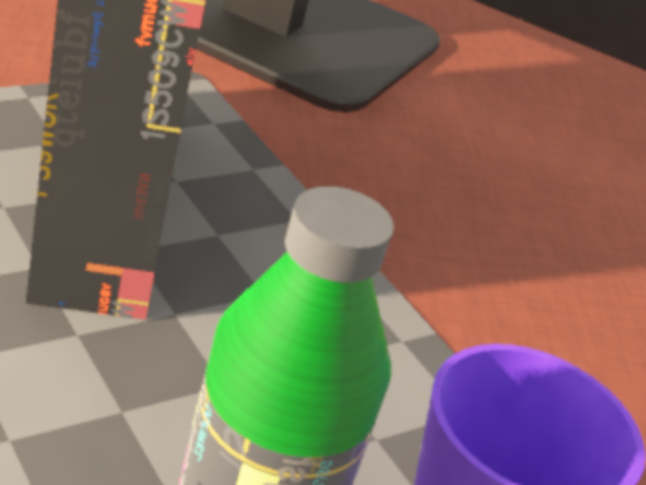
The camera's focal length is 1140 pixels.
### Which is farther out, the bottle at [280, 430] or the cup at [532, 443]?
Of the bottle at [280, 430] and the cup at [532, 443], the one farther from the camera is the cup.

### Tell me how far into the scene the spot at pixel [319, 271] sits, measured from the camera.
The spot at pixel [319, 271] sits 0.335 metres from the camera.

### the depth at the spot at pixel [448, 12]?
The spot at pixel [448, 12] lies at roughly 0.937 metres from the camera.

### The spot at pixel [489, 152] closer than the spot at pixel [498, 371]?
No

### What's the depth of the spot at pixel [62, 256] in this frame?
From the look of it, the spot at pixel [62, 256] is 0.525 metres from the camera.

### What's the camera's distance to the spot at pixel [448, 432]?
The range from the camera to the spot at pixel [448, 432] is 0.420 metres.

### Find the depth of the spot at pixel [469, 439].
The spot at pixel [469, 439] lies at roughly 0.485 metres from the camera.

